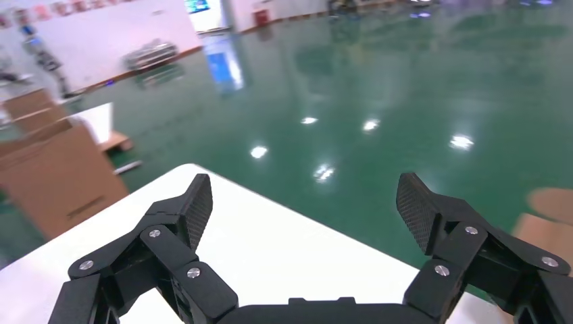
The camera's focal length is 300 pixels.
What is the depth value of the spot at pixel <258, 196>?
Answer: 749 millimetres
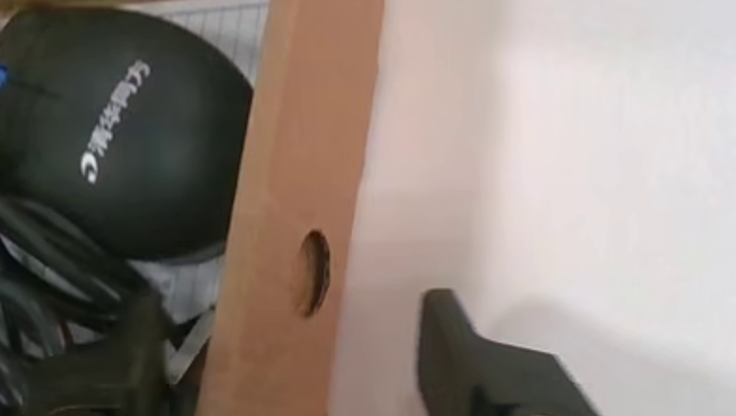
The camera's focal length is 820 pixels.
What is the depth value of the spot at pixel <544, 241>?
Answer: 186 millimetres
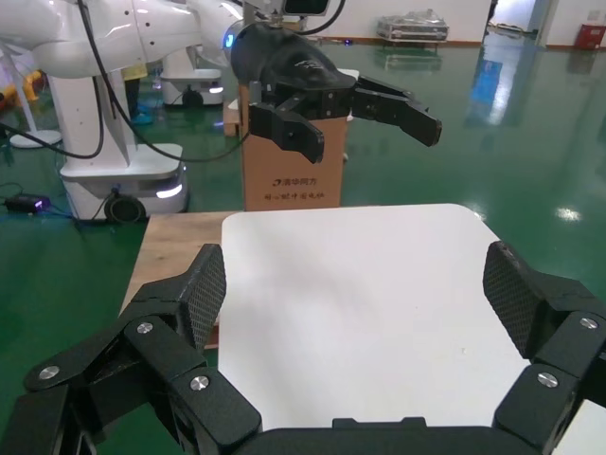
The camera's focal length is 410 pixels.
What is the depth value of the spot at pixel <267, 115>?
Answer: 299 millimetres
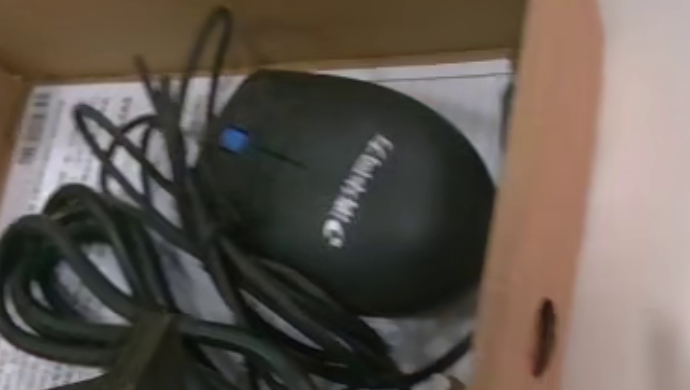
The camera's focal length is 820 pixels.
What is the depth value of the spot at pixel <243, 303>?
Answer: 218 millimetres
